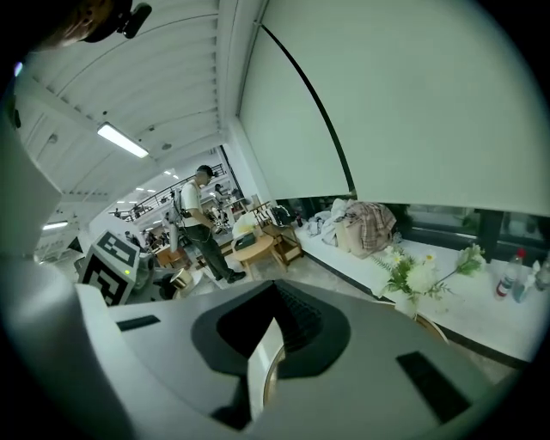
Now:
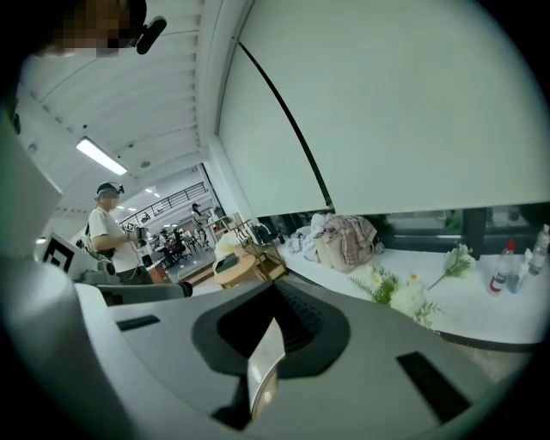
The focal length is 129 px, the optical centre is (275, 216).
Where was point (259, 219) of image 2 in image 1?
[277, 202]
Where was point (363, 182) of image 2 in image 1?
[388, 170]
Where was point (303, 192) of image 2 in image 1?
[325, 177]
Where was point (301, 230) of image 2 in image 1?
[320, 215]
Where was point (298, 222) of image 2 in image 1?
[317, 206]
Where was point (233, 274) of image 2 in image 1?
[251, 253]
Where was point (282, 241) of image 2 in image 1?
[300, 224]
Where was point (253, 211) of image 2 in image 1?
[271, 194]
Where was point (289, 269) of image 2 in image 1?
[304, 251]
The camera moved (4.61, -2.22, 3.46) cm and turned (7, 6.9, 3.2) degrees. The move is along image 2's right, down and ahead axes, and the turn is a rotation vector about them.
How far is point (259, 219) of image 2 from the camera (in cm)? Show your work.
In image 1: (277, 202)
Lens distortion: small
Corrected for the turn = (277, 202) rotated by (-7, -6.9, -3.2) degrees = (261, 218)
Disparity in x = 261 − 259 = 2 px, too small to triangulate
Depth ≈ 248.3 cm
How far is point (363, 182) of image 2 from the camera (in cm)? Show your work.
In image 1: (388, 170)
Lens distortion: too large to triangulate
Depth ≈ 61.8 cm
